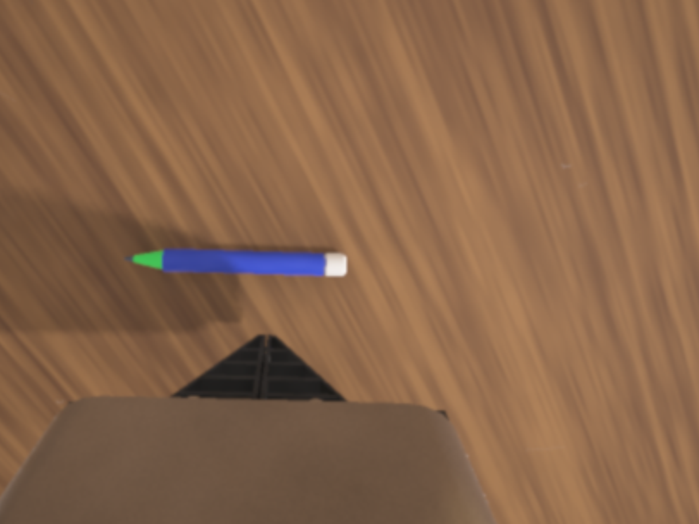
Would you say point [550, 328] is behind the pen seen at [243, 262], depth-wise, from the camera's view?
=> Yes.
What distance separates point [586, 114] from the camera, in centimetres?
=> 17.7cm.
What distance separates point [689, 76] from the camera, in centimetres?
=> 17.7cm.
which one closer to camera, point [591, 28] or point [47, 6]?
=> Point [47, 6].
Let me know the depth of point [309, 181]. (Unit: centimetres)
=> 17.2cm.
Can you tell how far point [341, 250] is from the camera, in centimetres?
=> 18.6cm.
